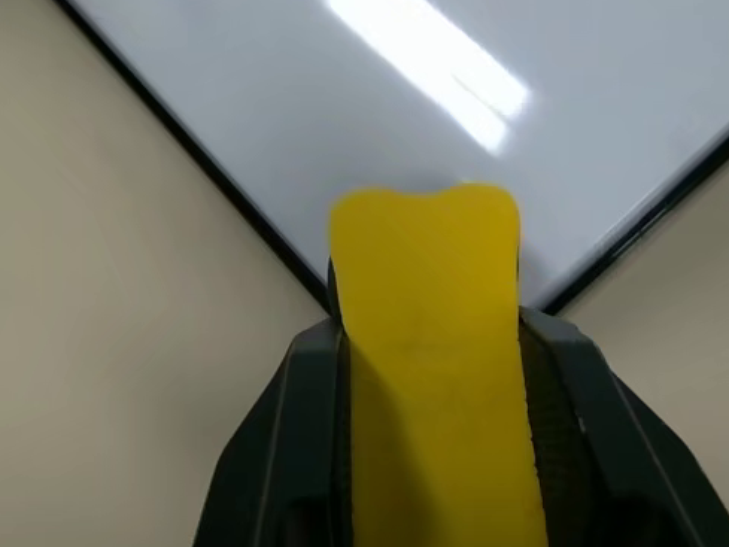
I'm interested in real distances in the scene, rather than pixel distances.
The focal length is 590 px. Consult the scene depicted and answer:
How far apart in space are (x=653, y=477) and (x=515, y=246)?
4.2cm

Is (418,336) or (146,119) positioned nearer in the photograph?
(418,336)

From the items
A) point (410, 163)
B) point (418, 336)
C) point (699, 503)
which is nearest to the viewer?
point (699, 503)

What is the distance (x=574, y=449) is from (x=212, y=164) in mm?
115

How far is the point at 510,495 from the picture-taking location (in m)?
0.079

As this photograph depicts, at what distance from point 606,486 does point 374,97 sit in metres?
0.103

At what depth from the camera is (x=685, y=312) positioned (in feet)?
0.394

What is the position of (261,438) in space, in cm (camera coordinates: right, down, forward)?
(-1.2, 1.9, 6.7)

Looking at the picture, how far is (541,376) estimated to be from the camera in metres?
0.078

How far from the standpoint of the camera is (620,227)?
117 millimetres

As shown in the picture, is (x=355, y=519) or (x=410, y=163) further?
(x=410, y=163)

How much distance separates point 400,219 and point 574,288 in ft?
0.149

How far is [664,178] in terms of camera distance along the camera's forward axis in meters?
0.114

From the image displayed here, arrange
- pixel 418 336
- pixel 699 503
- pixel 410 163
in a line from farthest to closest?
pixel 410 163, pixel 418 336, pixel 699 503

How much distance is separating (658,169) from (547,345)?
0.190 ft

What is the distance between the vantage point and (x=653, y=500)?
0.061m

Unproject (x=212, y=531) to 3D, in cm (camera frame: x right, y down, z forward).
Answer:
(-1.6, 2.6, 6.0)

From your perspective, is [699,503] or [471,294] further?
[471,294]

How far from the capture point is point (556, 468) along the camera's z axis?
0.236 feet

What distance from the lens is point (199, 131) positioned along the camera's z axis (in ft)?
0.502

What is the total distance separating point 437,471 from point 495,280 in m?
0.030

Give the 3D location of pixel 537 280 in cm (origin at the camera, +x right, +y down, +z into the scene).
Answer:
(3.6, 0.2, 12.1)

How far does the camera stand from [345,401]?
0.252 ft
